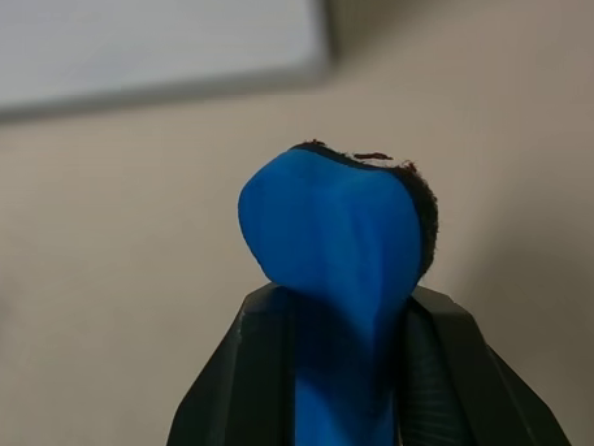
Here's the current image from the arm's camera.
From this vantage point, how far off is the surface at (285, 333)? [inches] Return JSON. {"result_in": 2.9}
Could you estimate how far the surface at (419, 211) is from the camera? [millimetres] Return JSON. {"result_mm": 81}
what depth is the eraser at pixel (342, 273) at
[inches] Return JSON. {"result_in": 3.2}
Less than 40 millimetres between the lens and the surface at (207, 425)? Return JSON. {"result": false}
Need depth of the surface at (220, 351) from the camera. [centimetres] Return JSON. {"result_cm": 7.3}
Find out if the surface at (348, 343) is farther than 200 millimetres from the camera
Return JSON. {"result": false}
